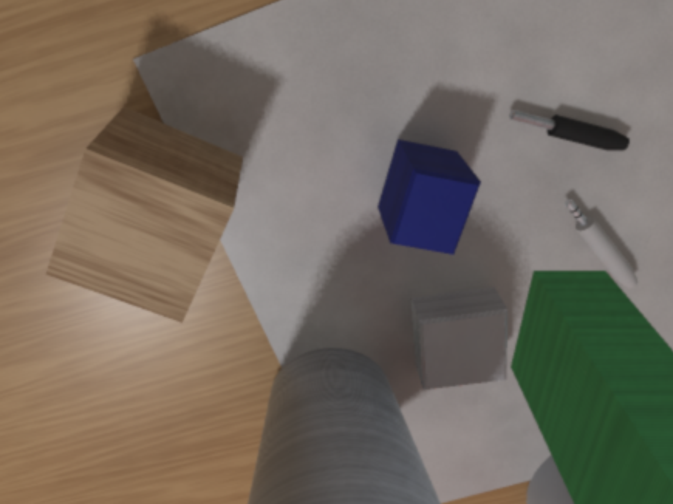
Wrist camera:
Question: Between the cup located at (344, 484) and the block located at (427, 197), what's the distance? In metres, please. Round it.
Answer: About 0.10 metres apart.

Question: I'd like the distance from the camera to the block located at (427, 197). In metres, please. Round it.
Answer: It's roughly 0.22 metres from the lens.

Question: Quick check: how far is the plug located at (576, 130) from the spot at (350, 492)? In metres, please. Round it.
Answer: ~0.16 metres

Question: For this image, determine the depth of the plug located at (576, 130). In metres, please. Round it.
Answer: The camera is 0.24 metres from the plug located at (576, 130).

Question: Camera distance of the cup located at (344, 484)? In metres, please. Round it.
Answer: About 0.21 metres from the camera.

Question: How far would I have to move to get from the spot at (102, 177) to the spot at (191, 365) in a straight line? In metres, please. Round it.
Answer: Approximately 0.13 metres.

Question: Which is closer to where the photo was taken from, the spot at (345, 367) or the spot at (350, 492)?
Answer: Should be the spot at (350, 492).

